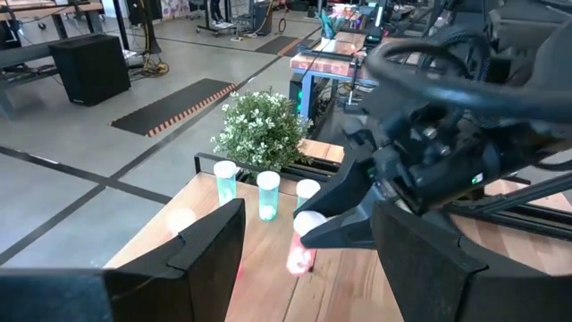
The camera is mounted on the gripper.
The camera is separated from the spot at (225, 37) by 5.17 meters.
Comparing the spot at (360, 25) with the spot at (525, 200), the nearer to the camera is the spot at (525, 200).
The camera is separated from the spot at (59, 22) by 3.19 meters.
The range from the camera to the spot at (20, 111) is 2.63 meters.
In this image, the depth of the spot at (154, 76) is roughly 3.57 meters.
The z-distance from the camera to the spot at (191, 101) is 3.02 meters.
